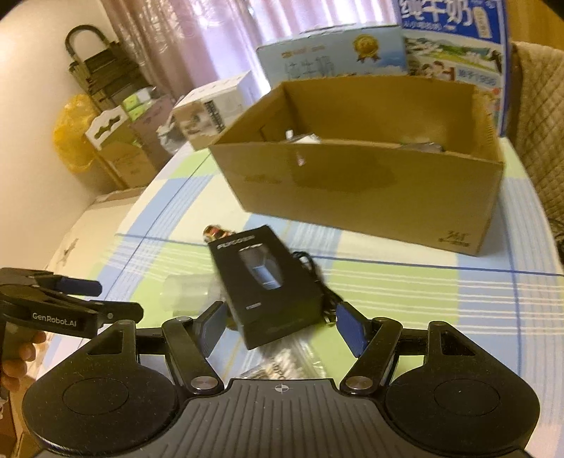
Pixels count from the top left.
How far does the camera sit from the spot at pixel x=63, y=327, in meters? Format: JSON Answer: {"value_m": 0.126}
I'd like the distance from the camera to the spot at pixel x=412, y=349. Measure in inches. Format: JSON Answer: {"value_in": 3.1}
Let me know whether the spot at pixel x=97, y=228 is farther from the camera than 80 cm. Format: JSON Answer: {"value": true}
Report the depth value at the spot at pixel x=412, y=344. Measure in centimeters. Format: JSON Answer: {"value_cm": 7.9}
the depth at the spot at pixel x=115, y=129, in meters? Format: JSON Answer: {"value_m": 1.141}
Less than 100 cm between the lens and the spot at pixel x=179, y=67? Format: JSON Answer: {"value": false}
